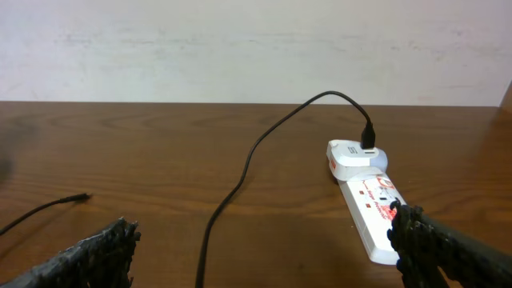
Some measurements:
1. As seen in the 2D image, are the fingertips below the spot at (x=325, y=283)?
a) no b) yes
a)
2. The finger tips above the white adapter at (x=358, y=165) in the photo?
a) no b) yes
a)
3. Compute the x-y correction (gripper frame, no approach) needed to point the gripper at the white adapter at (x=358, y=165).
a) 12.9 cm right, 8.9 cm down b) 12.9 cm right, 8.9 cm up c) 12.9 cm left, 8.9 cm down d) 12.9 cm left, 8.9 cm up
a)
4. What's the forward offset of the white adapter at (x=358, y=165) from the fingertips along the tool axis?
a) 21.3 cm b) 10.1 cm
a)
